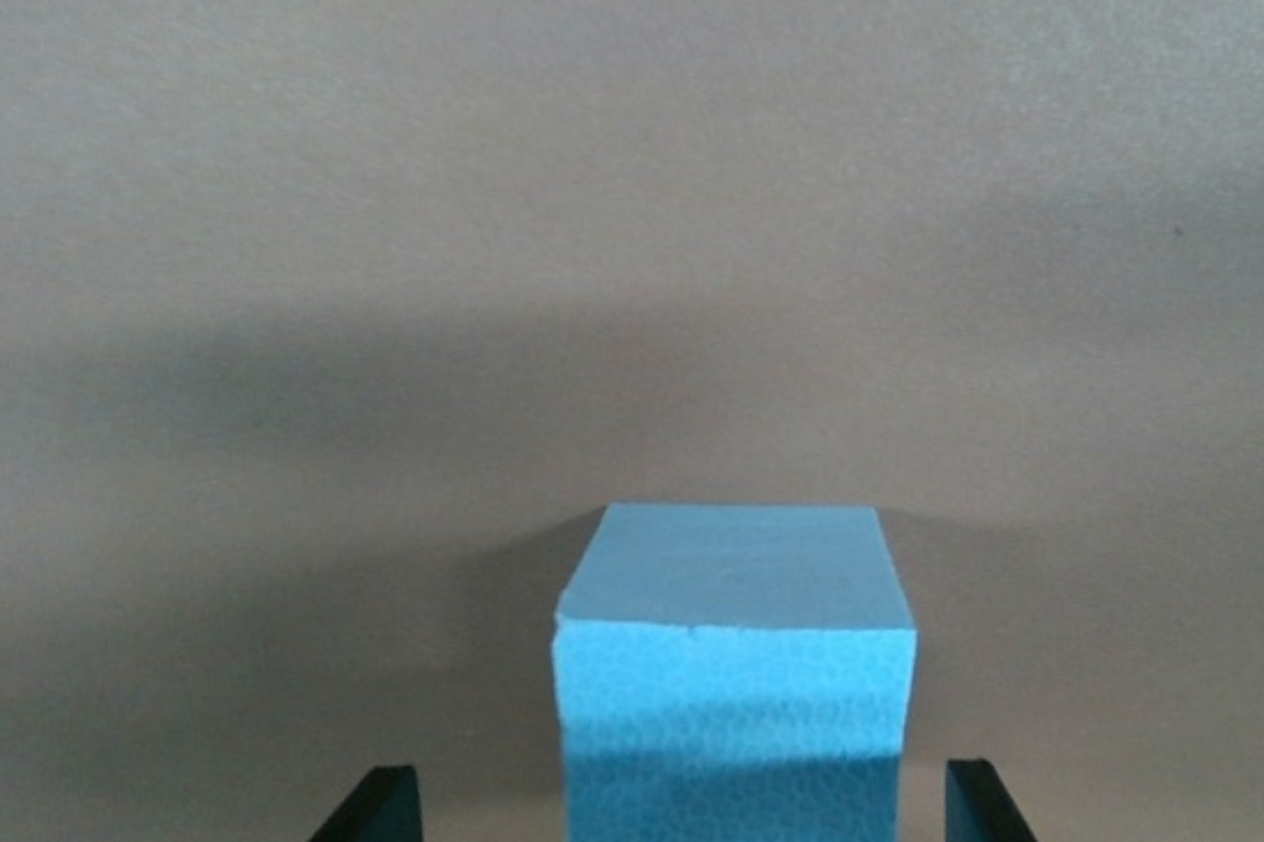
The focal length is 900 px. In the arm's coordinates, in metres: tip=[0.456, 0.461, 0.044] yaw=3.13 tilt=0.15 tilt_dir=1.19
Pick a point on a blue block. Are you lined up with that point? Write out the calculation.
Blue block: pixel (736, 707)
Where the gripper would land: (685, 780)
Offset right in the image ≈ 0.012 m
Offset up in the image ≈ 0.030 m
Image right, in the arm's axes = (cos(yaw), sin(yaw)) = (cos(3.13), sin(3.13)) = (-1.000, 0.012)
Image up, in the arm's axes = (-sin(yaw), cos(yaw)) = (-0.012, -1.000)
Move = offset right × image right + offset up × image up = 0.012 × (-1.000, 0.012) + 0.030 × (-0.012, -1.000) = (-0.012, -0.030) m
Target = tip + move = (0.456, 0.461) + (-0.012, -0.030) = (0.444, 0.431) m
Length of the move = √((-0.012)² + (-0.030)²) = 0.032 m
Lined up (within 0.02 m)? 0.032 ≥ 0.02, so no
